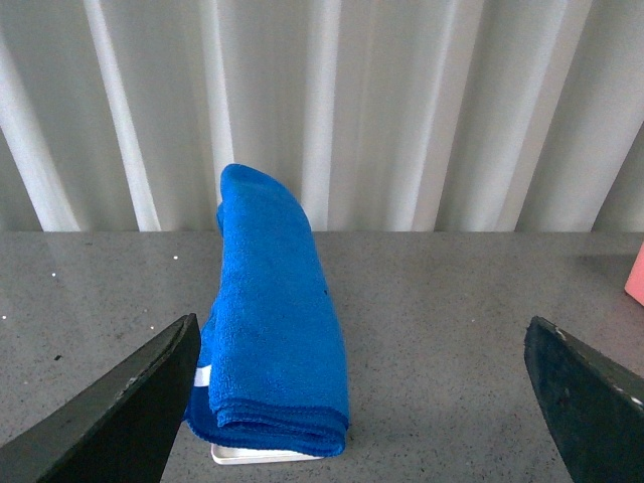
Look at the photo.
> So how long's the towel at (273, 322)? No need to be exact. Use a full sentence.
At its longest, the towel at (273, 322) measures roughly 28 cm.
> the towel at (273, 322), width
No need to be exact. Use a full sentence.
From the image, the width of the towel at (273, 322) is estimated at 11 cm.
> Could you estimate how far the towel at (273, 322) is from the camera? No need to be exact. Use a full sentence.
The distance from the camera to the towel at (273, 322) comes out to 32 cm.
